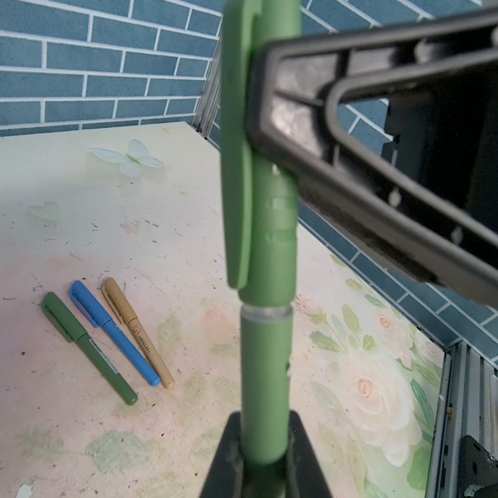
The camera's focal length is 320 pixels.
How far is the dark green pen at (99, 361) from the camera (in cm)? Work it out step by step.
True size ≈ 13.3 cm
Edges: (44, 297), (134, 402)
Size in pixels = √((134 − 44)² + (402 − 297)²) = 138 px
Distance = focal length × true size / size in pixels = 320 × 13.3 / 138 = 30.8 cm
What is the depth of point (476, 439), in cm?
46.0
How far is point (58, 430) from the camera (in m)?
0.262
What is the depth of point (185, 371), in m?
0.340
